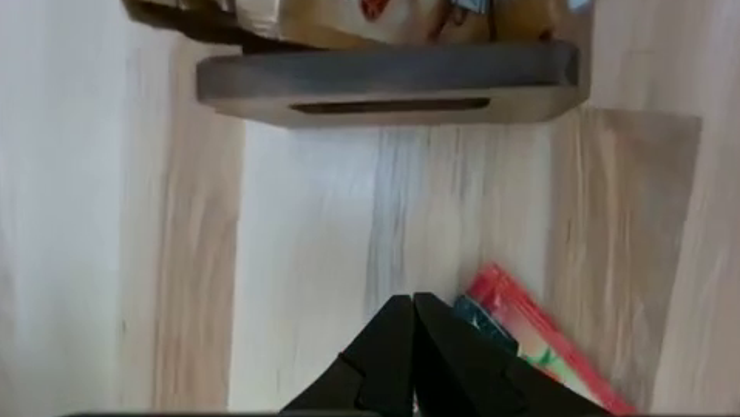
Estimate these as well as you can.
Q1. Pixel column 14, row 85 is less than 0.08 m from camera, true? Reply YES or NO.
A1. NO.

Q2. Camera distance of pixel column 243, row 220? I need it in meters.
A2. 0.162 m.

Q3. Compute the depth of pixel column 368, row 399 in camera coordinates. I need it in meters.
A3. 0.061 m.

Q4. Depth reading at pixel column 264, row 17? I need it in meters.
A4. 0.083 m.

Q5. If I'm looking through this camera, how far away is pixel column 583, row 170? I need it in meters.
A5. 0.141 m.

